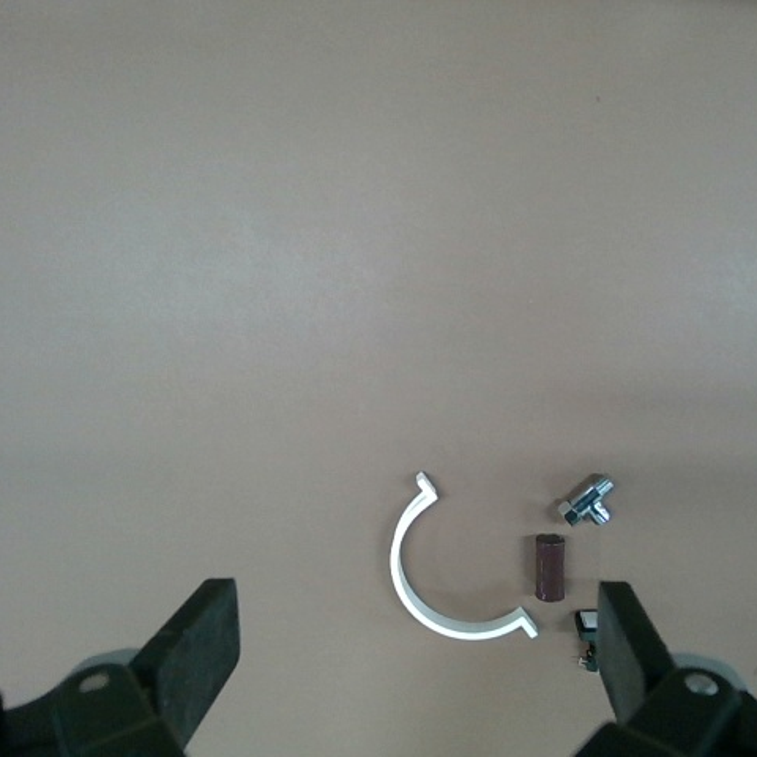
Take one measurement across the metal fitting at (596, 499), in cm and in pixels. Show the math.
Physical span ≈ 5.8 cm
Endpoints: (571, 525), (612, 484)
Span in the image = √((612 - 571)² + (525 - 484)²) = 58 px
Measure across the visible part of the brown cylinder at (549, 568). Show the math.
Physical span ≈ 6.8 cm
Endpoints: (549, 533), (549, 601)
Span in the image = 601 - 533 = 68 px
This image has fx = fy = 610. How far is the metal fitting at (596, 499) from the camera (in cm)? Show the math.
Distance from the camera = focal length × physical span / span in the image = 610 × 5.8 / 58 = 61.0 cm
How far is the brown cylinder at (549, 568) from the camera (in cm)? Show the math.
Distance from the camera = focal length × physical span / span in the image = 610 × 6.8 / 68 = 61.0 cm
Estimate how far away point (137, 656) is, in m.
0.12
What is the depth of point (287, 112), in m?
0.58
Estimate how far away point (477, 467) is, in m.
0.62
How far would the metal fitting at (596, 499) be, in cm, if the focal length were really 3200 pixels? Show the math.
Distance from the camera = focal length × physical span / span in the image = 3200 × 5.8 / 58 = 320.0 cm
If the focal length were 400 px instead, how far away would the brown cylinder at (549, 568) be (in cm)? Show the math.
Distance from the camera = focal length × physical span / span in the image = 400 × 6.8 / 68 = 40.0 cm
